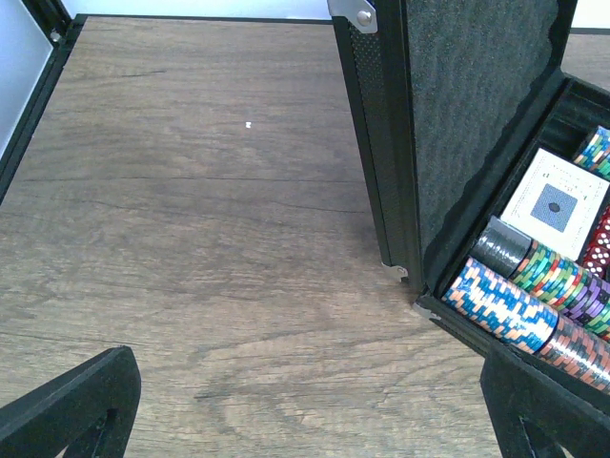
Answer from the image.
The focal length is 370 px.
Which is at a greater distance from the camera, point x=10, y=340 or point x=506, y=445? point x=10, y=340
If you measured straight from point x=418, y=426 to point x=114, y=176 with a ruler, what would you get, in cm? 34cm
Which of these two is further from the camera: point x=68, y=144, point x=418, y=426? point x=68, y=144
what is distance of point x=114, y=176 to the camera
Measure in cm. 35cm
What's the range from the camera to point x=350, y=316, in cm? 29cm
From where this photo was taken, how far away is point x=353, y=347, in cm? 28cm
